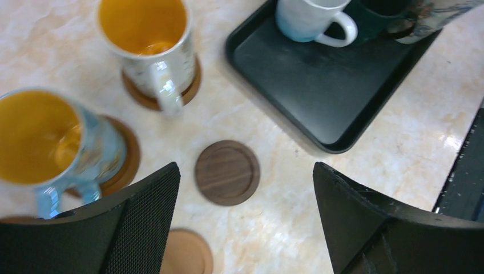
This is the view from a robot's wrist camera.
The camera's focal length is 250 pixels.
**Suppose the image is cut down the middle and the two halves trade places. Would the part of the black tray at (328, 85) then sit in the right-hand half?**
no

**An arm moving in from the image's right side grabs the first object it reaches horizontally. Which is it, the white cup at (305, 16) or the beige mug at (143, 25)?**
the white cup

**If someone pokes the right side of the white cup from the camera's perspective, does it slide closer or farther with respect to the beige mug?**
closer

